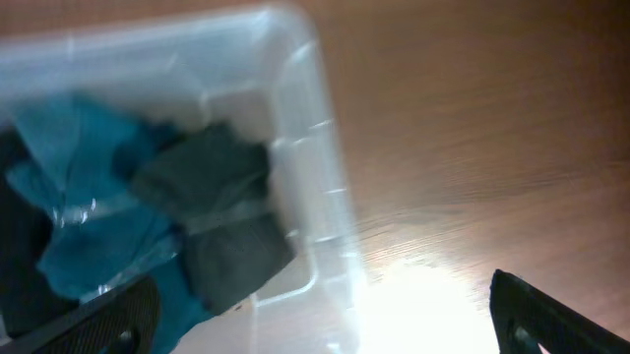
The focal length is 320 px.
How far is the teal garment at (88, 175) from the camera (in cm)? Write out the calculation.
Physical size ≈ 15.6 cm
Edge pixels: (84, 294), (92, 101)
Size in the image = √((92 - 84)² + (294 - 101)²) = 193 px
Distance from the camera = focal length × physical size / size in the image = 320 × 15.6 / 193 = 25.9 cm
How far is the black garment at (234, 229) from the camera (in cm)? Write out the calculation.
Physical size ≈ 14.5 cm
Edge pixels: (181, 143), (267, 281)
Size in the image = √((267 - 181)² + (281 - 143)²) = 163 px
Distance from the camera = focal length × physical size / size in the image = 320 × 14.5 / 163 = 28.5 cm
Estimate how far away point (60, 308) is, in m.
0.276
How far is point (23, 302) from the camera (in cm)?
26.7
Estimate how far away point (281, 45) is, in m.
0.268
